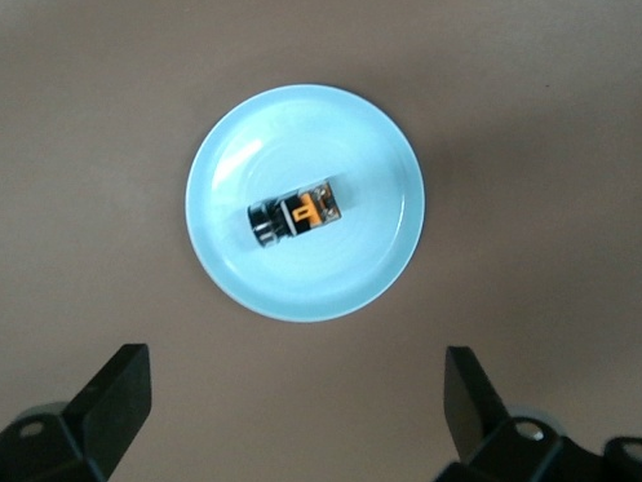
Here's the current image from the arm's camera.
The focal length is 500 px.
For the next grasp on the blue plate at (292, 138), shift left or shift right?

From what I can see, left.

If we only count the gripper's forward direction, how far is the blue plate from the fingertips?

Something like 23.9 centimetres.

How far above or below the gripper's pointing line is the blue plate in the wrist camera image?

Offset is 7.7 centimetres up.

